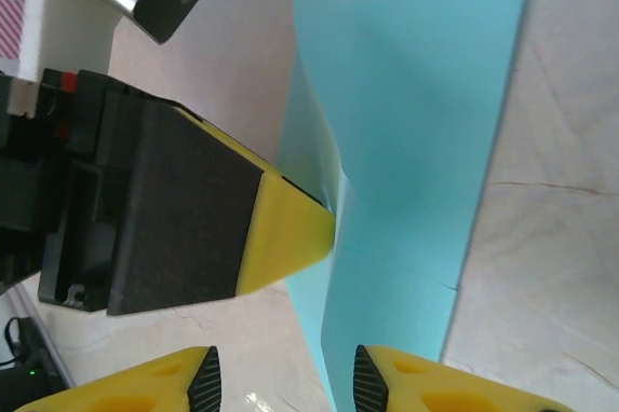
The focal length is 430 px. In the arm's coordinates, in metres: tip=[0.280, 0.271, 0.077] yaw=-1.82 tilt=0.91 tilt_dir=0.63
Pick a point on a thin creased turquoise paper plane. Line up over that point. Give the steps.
Thin creased turquoise paper plane: at (401, 71)
Spot straight below the gripper: (431, 321)
Gap right in the image ≈ -0.007 m
Gap up in the image ≈ 0.086 m
Image right, in the arm's axes = (cos(yaw), sin(yaw)) = (cos(-1.82), sin(-1.82)) = (-0.247, -0.969)
Image up, in the arm's axes = (-sin(yaw), cos(yaw)) = (0.969, -0.247)
Move = gap right × image right + gap up × image up = -0.007 × (-0.247, -0.969) + 0.086 × (0.969, -0.247) = (0.085, -0.014) m
Target = tip + move = (0.280, 0.271) + (0.085, -0.014) = (0.365, 0.257) m
Length of the move = √(0.085² + (-0.014)²) = 0.086 m
Lined up to begin with (within 0.02 m)? 0.086 ≥ 0.02, so no
